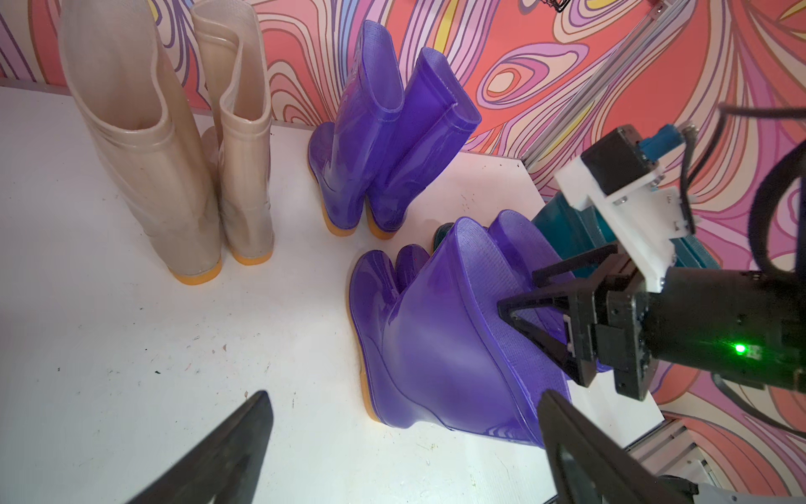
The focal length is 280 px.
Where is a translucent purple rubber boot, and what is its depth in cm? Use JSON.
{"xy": [440, 118], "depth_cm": 35.5}
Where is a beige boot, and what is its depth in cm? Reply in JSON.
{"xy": [124, 86], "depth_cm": 19.9}
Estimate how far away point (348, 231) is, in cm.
49.6
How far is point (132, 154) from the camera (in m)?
0.18
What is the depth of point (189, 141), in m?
0.23
